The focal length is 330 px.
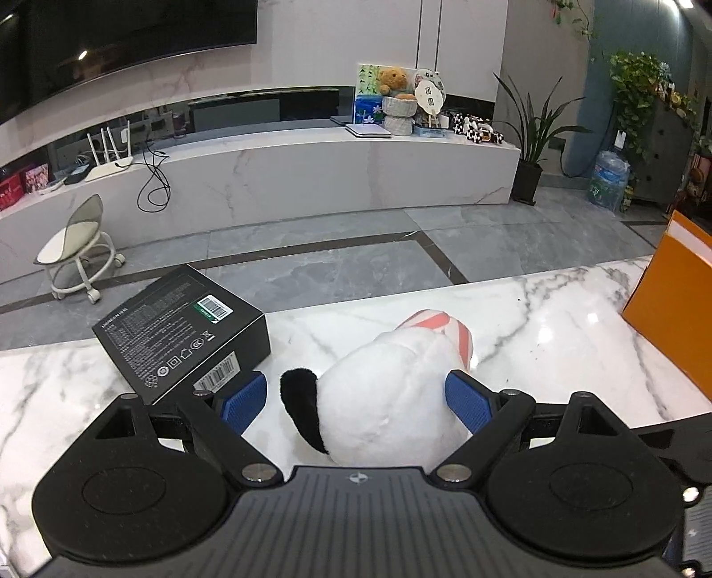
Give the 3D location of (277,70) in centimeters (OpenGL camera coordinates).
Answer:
(-32.8, 92.3, -108.5)

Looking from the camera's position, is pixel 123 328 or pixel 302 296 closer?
pixel 123 328

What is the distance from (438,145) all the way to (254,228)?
0.820 metres

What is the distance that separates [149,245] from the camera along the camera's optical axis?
1102 millimetres

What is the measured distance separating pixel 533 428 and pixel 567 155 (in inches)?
96.04

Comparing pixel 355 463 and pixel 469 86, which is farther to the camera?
pixel 469 86

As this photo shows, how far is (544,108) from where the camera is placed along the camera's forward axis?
1293 mm

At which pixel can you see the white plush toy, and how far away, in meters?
(392, 391), 0.148 meters

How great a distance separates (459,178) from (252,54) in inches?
41.15

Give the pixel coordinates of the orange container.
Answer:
(672, 311)

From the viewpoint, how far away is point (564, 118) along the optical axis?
5.246 ft

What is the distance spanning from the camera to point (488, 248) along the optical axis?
3.923 ft

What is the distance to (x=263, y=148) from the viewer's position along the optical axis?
3.461 ft

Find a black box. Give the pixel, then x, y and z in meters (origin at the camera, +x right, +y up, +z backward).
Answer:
(183, 331), at (-0.116, -0.022, -0.197)

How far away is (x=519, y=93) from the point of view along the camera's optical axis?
4.669 feet

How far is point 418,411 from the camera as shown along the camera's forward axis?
0.472 feet

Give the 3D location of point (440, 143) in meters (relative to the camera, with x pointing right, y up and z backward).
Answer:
(0.340, 0.643, -1.244)

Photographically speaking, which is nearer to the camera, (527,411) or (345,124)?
(527,411)

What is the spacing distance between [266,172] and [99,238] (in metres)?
0.669

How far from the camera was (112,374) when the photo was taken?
0.696 ft

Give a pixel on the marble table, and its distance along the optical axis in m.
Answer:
(556, 338), 0.273 m
